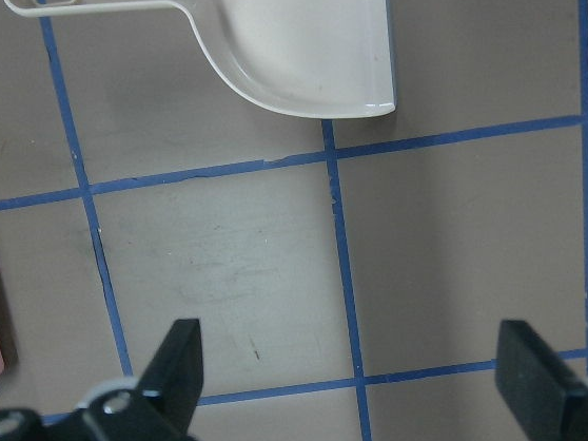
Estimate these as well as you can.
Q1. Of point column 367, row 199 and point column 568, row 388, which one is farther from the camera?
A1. Point column 367, row 199.

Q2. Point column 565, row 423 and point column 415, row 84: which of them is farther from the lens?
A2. Point column 415, row 84.

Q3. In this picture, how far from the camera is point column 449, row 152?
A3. 0.470m.

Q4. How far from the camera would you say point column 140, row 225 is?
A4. 0.502m.

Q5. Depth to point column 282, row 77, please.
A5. 0.464m.

